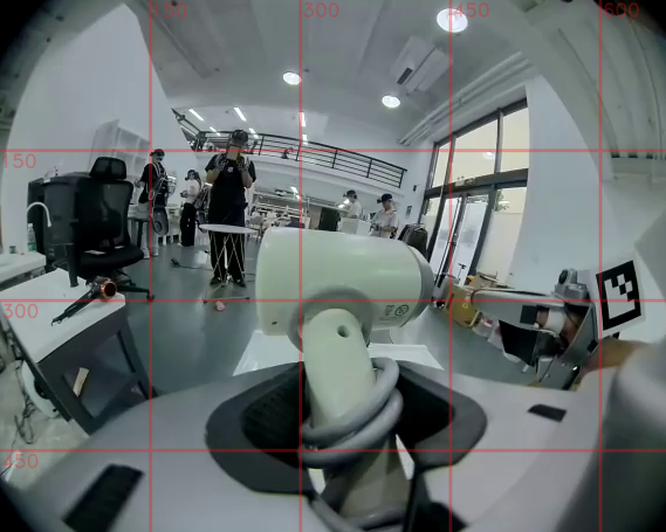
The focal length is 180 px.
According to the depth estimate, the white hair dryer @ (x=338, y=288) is 0.4 ft from the camera.
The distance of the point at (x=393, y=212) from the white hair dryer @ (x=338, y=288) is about 9.5 ft.
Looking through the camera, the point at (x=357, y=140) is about 17.7 ft away.
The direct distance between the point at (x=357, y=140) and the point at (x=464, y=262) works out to 17.0 ft.
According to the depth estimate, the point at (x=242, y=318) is 4.1 ft from the camera.
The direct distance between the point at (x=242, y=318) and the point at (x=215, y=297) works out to 1.4 ft.
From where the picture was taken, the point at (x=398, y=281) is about 0.4 ft away.
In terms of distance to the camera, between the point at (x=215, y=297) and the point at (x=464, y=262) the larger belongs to the point at (x=464, y=262).
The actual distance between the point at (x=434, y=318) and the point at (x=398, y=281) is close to 7.9 ft.
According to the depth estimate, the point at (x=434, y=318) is 6.7 ft from the camera.
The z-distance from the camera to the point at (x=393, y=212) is 8.8 ft.
